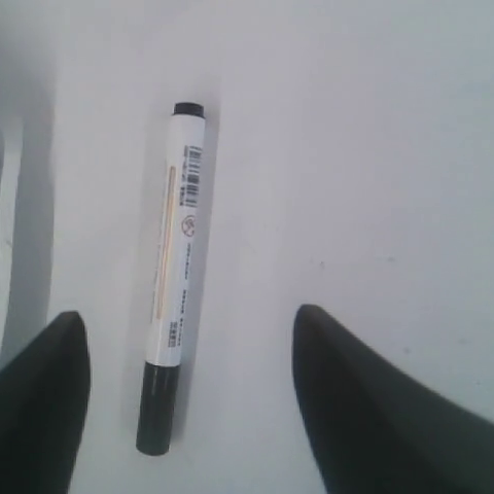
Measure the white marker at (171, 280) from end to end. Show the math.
True size ≈ 13.8 cm
Endpoints: (153, 455), (190, 103)
Size in the image = √((190 - 153)² + (455 - 103)²) = 354 px
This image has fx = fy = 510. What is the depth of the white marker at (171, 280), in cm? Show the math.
Distance from the camera = focal length · true size / size in the image = 510 · 13.8 / 354 = 19.9 cm
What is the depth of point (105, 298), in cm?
21.6
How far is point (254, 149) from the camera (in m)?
0.210
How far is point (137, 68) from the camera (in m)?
0.221
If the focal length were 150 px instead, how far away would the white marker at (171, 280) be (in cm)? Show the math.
Distance from the camera = focal length · true size / size in the image = 150 · 13.8 / 354 = 5.8 cm
